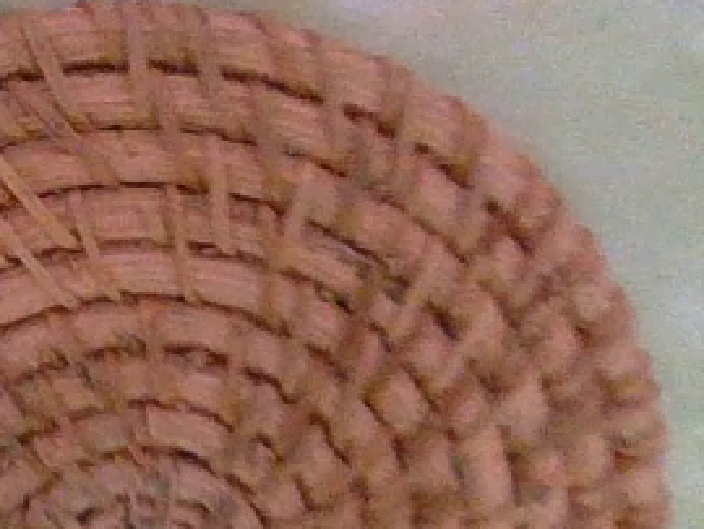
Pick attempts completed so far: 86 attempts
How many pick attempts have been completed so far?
86 attempts
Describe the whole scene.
A reddish-brown woven item made of coiled strands fills most of the view, with its curved edge running from the top to the right side. Behind it is a plain, pale grey-green surface. The picture is a blurry close-up.
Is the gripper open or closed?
Can't tell, no gripper is visible
Let me know the depth of the round woven rattan coaster @ (x=126, y=400). Answer in m. Use a full sentence.
Seen from the camera, the round woven rattan coaster @ (x=126, y=400) lies at a depth of 0.093 m.
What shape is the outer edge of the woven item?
Its outer edge is curved, like part of a circle.
